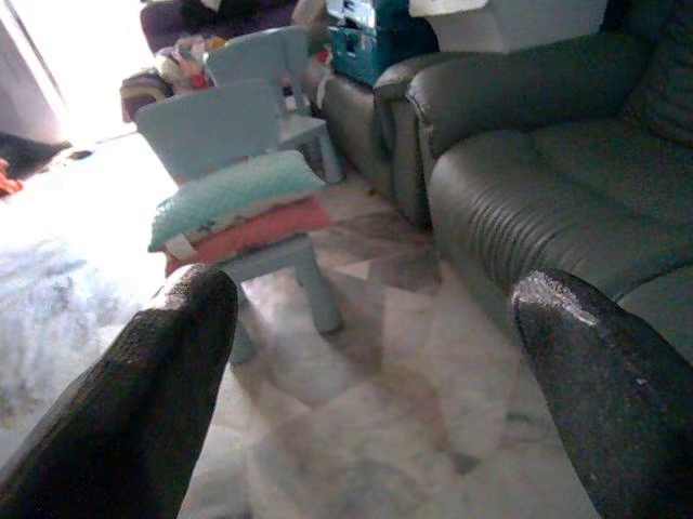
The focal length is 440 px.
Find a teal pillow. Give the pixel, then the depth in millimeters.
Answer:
[233, 194], 1052 millimeters

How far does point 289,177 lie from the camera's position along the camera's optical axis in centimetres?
107.2

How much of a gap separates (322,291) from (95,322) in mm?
869

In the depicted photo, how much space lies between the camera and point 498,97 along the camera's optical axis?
102.6cm

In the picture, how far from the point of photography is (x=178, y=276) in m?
0.088

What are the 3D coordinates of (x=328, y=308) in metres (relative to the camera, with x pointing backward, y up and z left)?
(-1.222, -0.138, 0.060)

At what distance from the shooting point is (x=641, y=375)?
64mm

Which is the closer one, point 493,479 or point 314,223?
point 493,479

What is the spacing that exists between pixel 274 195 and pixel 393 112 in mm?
514

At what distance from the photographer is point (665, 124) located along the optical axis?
941 millimetres

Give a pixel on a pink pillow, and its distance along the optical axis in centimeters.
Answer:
[250, 231], 107.8 centimeters

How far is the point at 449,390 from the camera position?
3.369 feet

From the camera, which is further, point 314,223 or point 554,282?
point 314,223

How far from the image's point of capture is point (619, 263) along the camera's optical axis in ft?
2.146

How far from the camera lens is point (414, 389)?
1.047m

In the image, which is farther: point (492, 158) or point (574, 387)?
point (492, 158)

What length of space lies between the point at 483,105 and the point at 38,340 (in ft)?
5.175

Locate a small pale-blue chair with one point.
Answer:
[222,123]

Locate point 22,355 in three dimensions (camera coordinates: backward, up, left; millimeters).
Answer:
(-1436, -316, 1074)

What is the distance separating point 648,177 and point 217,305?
97.3 cm
